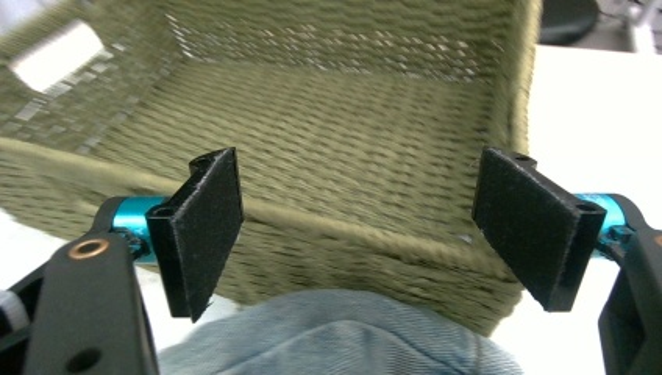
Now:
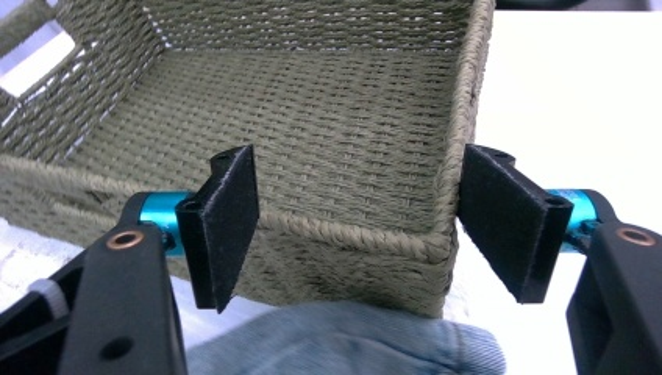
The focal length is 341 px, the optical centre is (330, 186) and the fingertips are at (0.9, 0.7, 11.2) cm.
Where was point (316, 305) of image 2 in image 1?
[332, 292]
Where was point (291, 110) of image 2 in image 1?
[312, 125]
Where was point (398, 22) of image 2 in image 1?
[423, 50]
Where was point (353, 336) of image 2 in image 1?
[368, 325]
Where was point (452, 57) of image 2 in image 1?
[473, 87]
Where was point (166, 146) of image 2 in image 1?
[184, 152]
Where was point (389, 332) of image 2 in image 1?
[404, 326]
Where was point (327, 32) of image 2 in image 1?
[351, 53]
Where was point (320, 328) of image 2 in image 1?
[335, 315]
